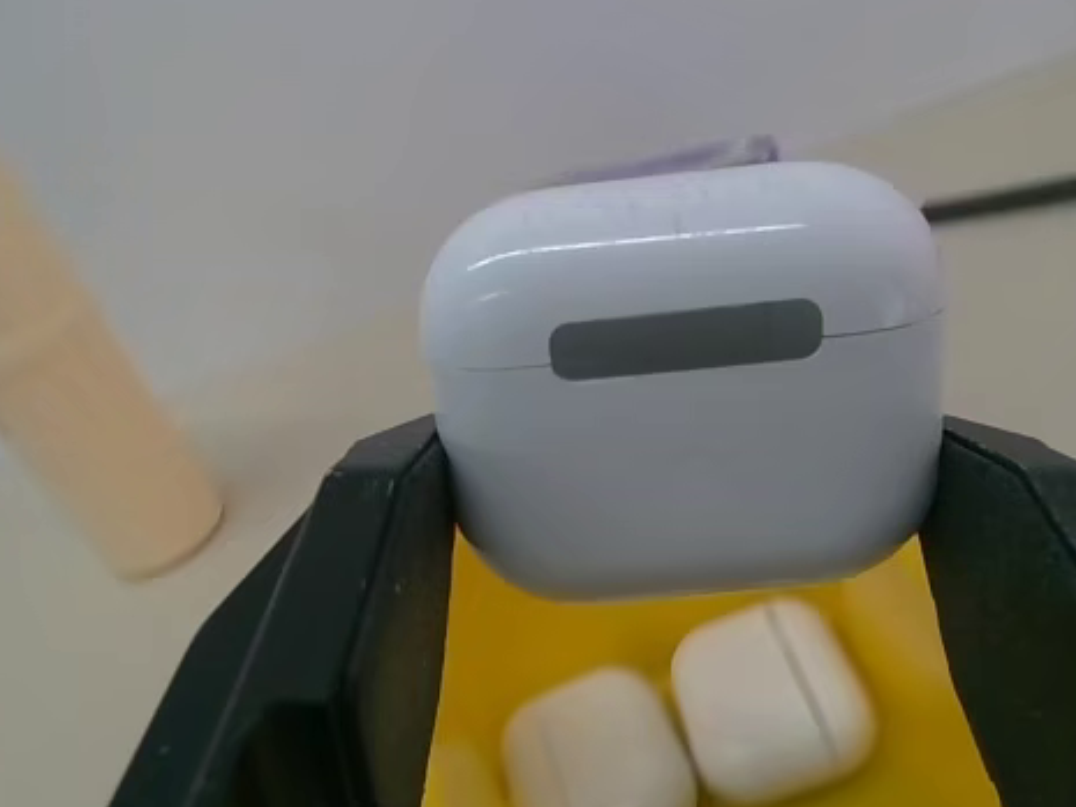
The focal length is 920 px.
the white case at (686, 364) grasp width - 47 mm
